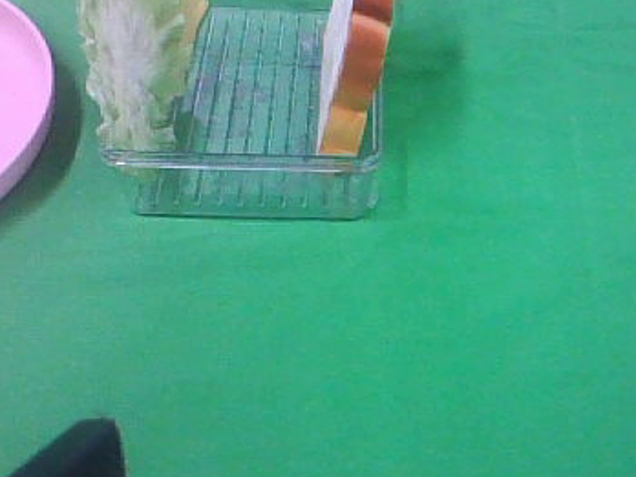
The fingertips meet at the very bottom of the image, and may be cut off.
Sideways, where's the lettuce at [137, 55] compared to the fingertips?
[1] 4.4 in to the left
[2] 4.4 in to the right
=> [1] 4.4 in to the left
Does the TCP fall short of the lettuce at [137, 55] after 20 in along its heading?
[1] No
[2] Yes
=> [1] No
